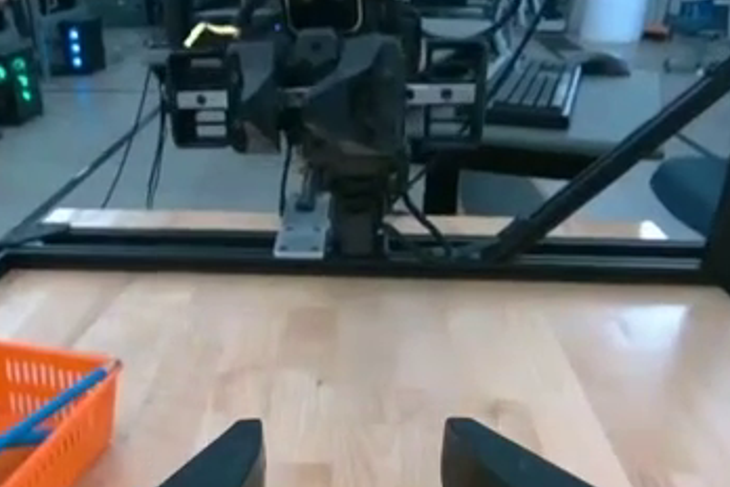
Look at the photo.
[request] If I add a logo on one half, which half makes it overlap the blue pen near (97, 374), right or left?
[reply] left
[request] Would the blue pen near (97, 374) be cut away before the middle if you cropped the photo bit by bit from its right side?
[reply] no
